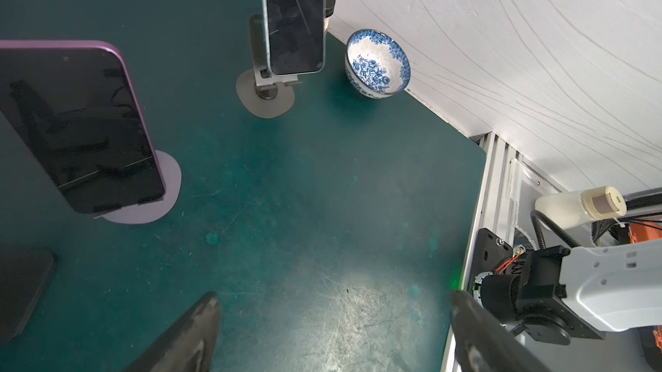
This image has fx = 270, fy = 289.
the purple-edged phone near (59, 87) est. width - 8.5cm
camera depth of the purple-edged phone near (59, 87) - 17.0cm
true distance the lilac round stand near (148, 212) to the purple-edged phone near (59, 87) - 16.4cm
